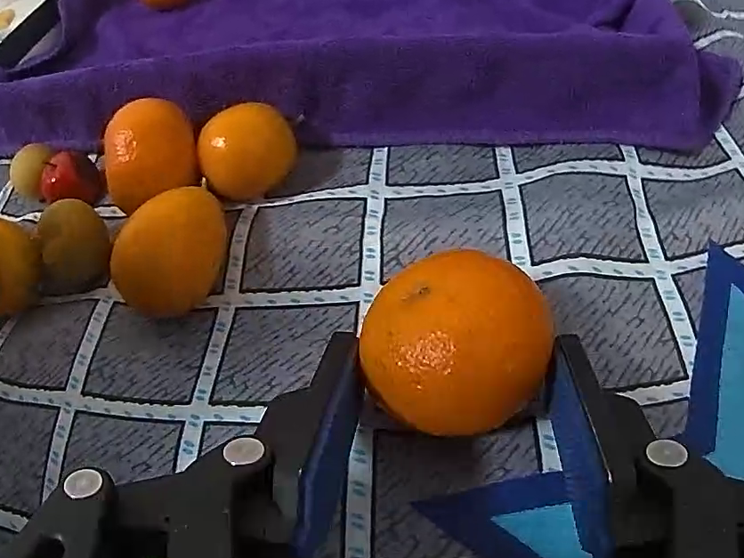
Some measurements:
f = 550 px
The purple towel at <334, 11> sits 251 millimetres from the camera.
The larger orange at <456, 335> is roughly 40 millimetres across.
